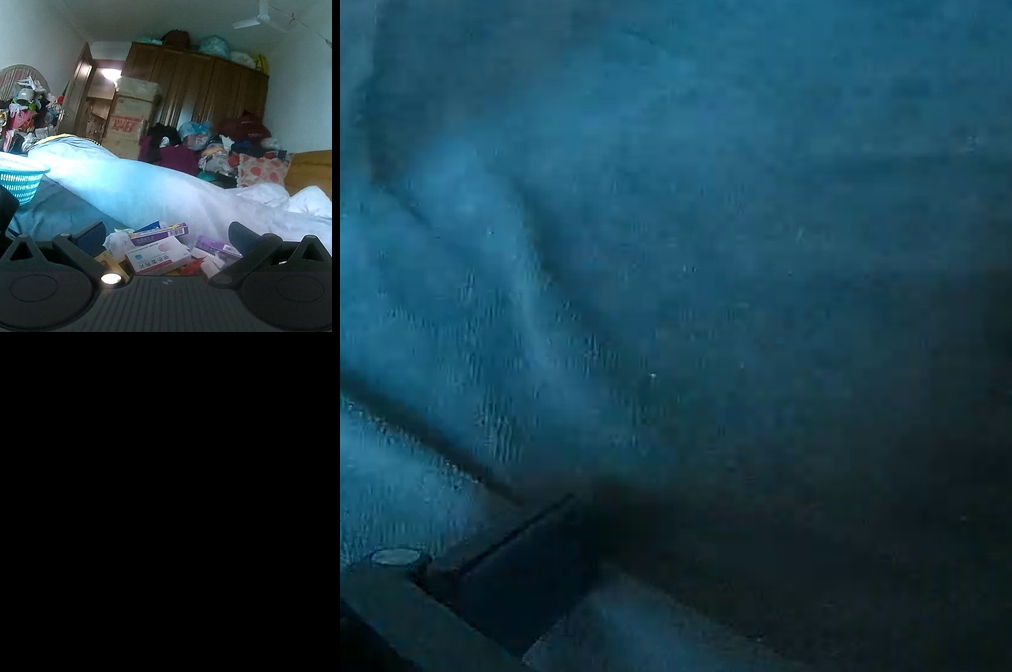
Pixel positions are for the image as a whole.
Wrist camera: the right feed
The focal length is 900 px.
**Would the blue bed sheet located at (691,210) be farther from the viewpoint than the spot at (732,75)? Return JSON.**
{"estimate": false}

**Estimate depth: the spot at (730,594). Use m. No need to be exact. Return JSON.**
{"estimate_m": 0.14}

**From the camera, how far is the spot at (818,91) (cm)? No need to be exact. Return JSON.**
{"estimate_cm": 27}

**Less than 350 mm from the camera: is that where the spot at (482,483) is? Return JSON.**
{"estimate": true}

